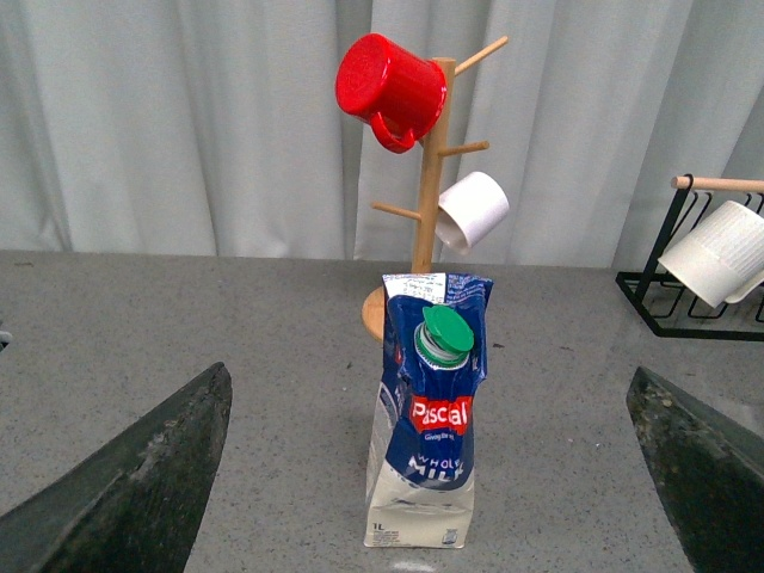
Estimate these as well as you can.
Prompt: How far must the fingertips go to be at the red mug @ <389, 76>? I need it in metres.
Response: 0.330 metres

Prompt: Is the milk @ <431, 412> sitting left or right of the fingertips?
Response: right

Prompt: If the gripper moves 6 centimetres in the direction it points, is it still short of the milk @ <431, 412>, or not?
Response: yes

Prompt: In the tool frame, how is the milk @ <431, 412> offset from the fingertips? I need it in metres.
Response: right 0.016 metres, down 0.113 metres, forward 0.107 metres

